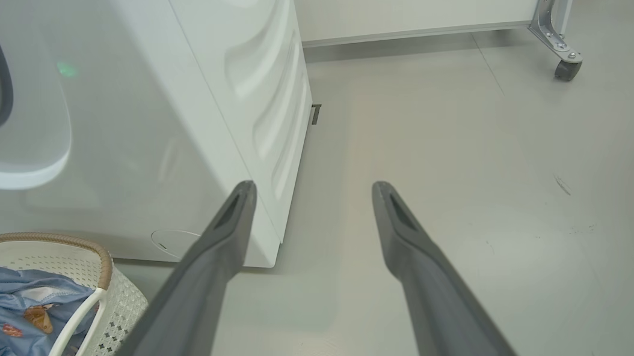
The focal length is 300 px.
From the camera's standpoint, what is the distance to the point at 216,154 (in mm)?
283

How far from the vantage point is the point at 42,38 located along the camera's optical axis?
193 millimetres

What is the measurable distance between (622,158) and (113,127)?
30.32 inches

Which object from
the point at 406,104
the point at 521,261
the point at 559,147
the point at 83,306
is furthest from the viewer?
the point at 406,104

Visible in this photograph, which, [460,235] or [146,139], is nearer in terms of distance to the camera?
[146,139]

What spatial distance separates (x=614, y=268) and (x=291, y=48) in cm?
61.5

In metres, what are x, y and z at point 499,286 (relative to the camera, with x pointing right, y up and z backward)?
(0.249, -0.149, -0.409)

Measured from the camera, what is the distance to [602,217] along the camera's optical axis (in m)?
0.458

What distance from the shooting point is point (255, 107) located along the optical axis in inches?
15.24

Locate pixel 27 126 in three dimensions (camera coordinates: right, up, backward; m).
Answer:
(-0.304, 0.055, -0.287)

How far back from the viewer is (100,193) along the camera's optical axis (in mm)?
325

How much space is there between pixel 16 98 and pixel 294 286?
1.316 feet

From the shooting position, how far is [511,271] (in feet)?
1.380

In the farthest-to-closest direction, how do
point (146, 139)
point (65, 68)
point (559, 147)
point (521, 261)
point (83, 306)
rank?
point (559, 147) → point (521, 261) → point (83, 306) → point (146, 139) → point (65, 68)

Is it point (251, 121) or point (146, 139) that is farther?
point (251, 121)

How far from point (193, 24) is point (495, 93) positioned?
2.332 feet

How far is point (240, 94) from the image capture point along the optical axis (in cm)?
34.1

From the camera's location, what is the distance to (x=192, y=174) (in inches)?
11.29

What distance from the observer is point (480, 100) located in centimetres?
71.0

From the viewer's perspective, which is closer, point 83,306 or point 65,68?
point 65,68

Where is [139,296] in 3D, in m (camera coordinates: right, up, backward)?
(-0.258, -0.173, -0.406)

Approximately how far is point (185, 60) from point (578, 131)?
2.338ft

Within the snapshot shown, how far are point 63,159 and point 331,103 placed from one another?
62.5cm
